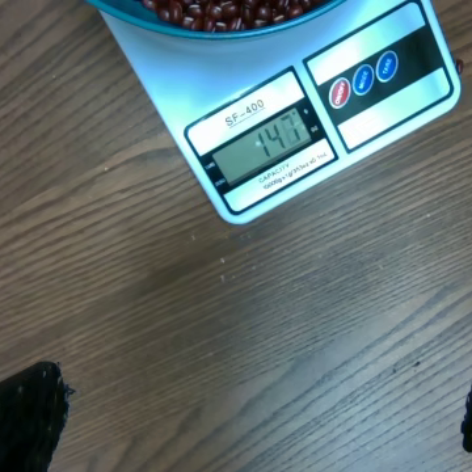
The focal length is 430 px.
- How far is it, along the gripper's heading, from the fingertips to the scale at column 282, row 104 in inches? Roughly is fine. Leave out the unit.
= 7
